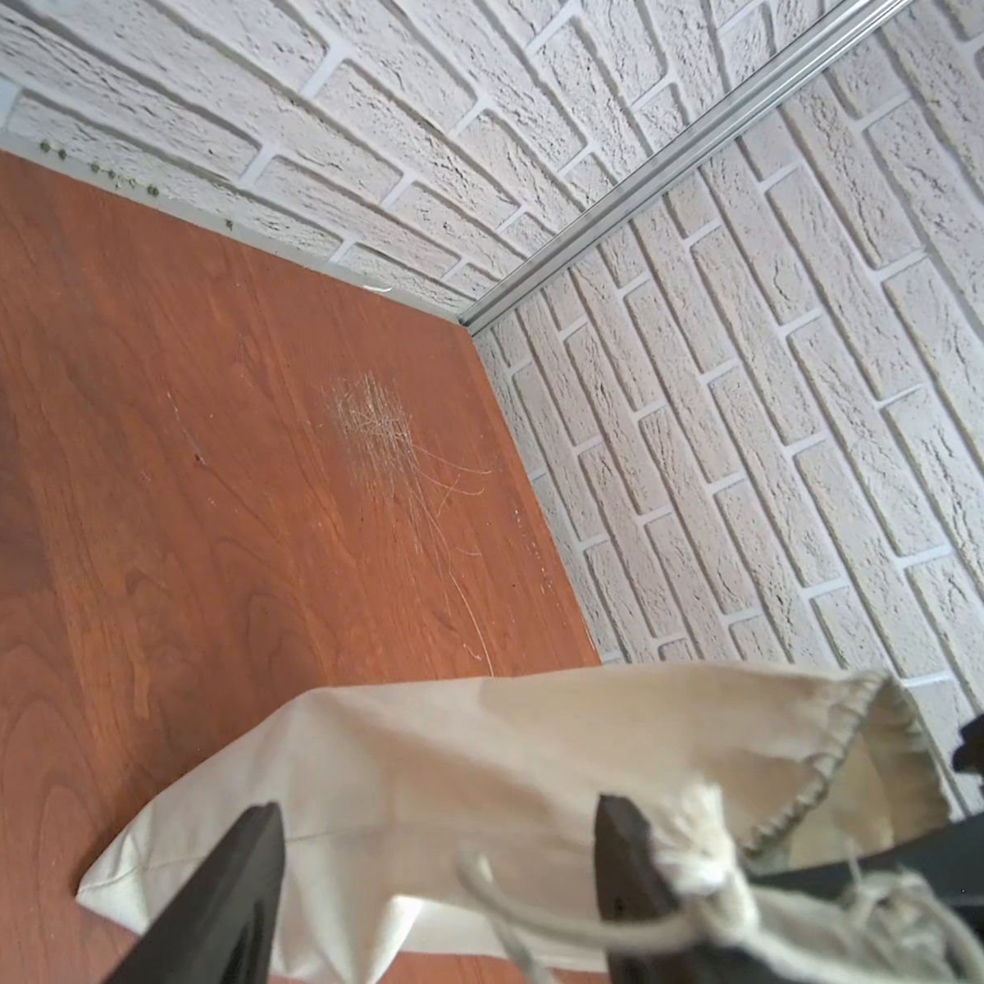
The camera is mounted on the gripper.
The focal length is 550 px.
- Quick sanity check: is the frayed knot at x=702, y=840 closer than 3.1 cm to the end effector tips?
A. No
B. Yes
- A.
